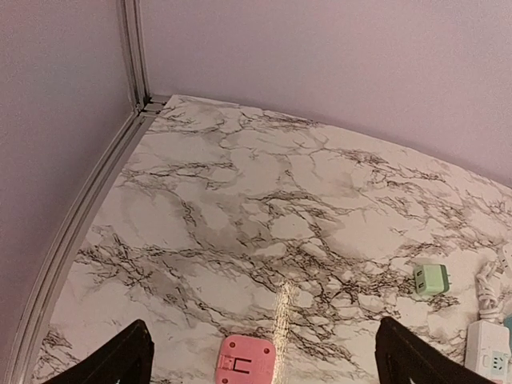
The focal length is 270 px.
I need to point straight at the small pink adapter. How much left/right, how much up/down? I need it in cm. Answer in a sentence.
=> Centering the claw on the small pink adapter means moving it 1.7 cm to the left and 16.4 cm down.
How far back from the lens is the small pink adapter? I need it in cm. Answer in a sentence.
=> The camera sees the small pink adapter at a depth of 23.9 cm.
